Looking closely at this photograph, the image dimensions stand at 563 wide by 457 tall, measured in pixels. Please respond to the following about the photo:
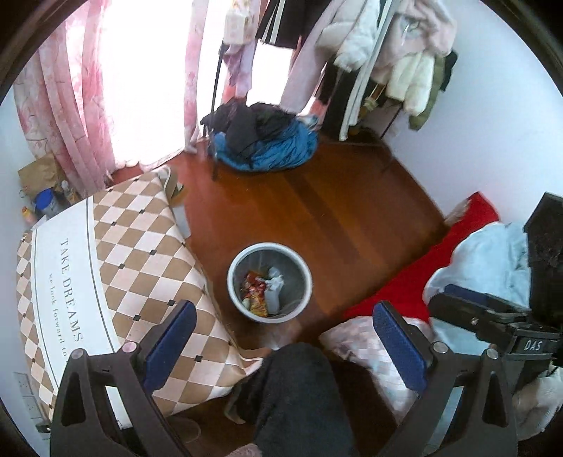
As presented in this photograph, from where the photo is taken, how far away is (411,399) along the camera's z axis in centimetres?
30.8

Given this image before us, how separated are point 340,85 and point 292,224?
0.738 metres

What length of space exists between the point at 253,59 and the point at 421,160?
1.406m

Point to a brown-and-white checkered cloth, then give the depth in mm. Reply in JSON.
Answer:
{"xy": [116, 266], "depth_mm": 347}

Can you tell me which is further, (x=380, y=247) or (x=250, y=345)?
(x=380, y=247)

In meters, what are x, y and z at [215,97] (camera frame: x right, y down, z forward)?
(-0.315, -0.652, 0.810)

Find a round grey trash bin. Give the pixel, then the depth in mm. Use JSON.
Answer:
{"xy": [239, 266], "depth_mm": 627}

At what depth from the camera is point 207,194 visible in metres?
0.991

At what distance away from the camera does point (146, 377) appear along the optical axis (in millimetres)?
59

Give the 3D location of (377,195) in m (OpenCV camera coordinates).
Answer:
(0.627, -0.286, 1.331)

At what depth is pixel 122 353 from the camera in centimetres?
6.3

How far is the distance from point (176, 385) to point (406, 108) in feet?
4.598

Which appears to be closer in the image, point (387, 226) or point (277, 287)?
point (277, 287)

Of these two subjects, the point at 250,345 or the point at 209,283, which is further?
the point at 250,345

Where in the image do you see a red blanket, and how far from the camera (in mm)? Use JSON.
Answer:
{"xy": [415, 277], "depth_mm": 678}

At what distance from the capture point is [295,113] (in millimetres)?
931

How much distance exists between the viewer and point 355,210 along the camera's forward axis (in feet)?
3.931

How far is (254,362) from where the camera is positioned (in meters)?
0.382

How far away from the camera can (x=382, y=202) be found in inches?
51.58

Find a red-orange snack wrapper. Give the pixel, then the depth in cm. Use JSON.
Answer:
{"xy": [253, 293], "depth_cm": 72.8}

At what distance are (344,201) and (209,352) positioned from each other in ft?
3.546
